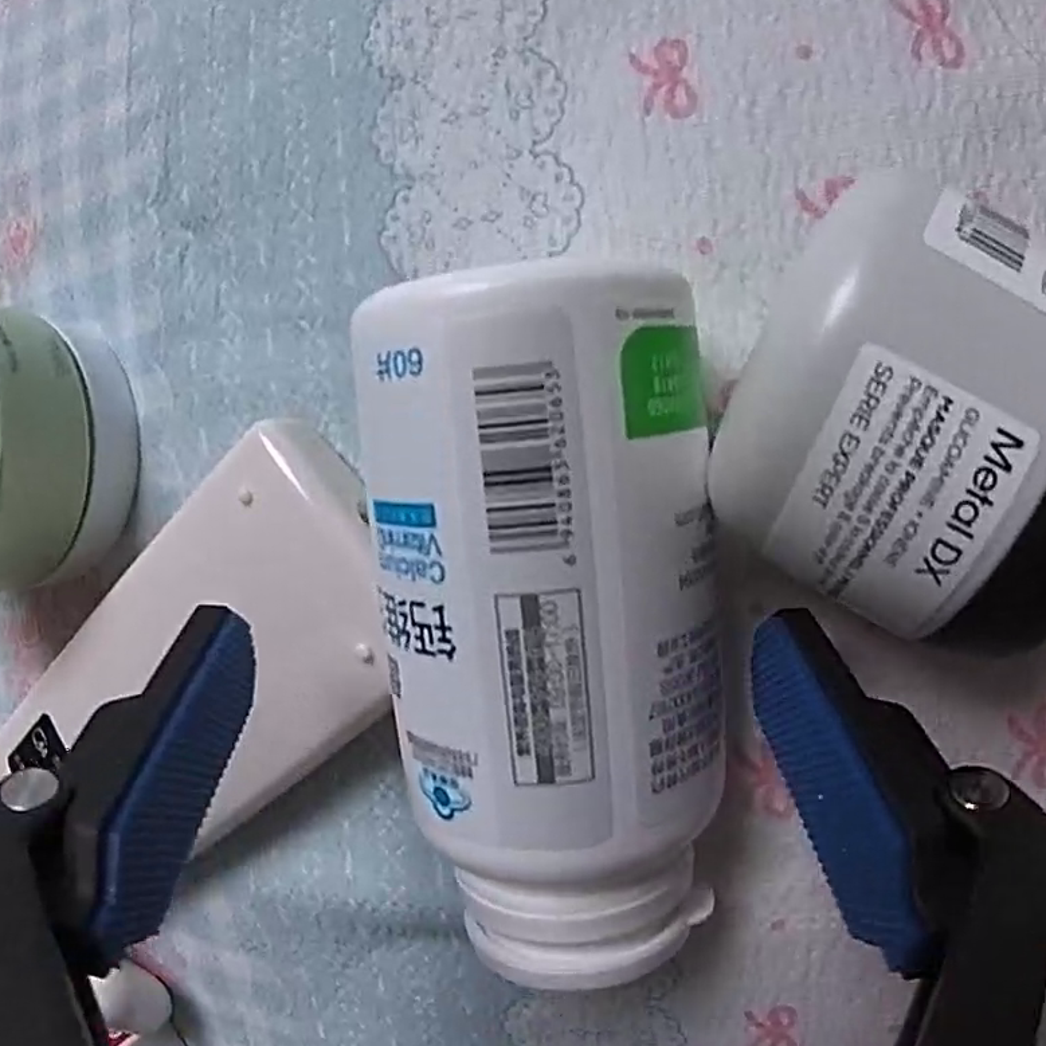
**Suppose a detector swapped the horizontal pixel positions of the grey-and-black jar at [947, 433] and the white pill bottle at [544, 607], with x growing rightward. Would the x-value it gives the grey-and-black jar at [947, 433] be too large or too small?**
too small

**If I pad the canvas so the grey-and-black jar at [947, 433] ends up centred, which side needs the extra padding, left or right?**
right

